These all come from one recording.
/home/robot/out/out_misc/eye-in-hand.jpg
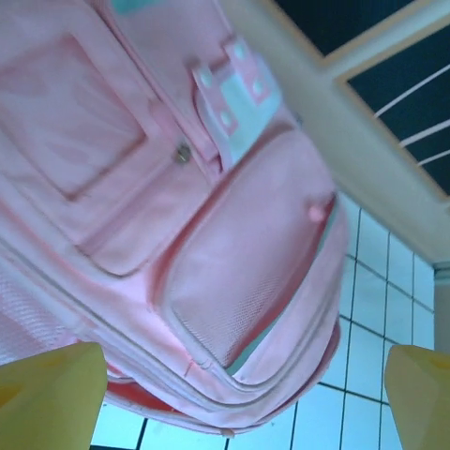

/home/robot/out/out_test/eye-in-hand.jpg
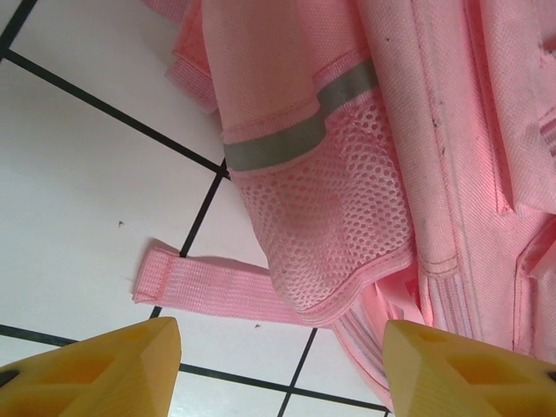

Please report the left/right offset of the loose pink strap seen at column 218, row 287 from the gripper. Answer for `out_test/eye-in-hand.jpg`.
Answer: To line the gripper up with the loose pink strap seen at column 218, row 287, it needs to move 3.3 cm left.
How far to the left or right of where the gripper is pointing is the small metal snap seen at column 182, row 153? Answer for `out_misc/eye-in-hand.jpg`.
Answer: The horizontal offset in the image from the tool tip to the small metal snap seen at column 182, row 153 is 4.3 cm left.
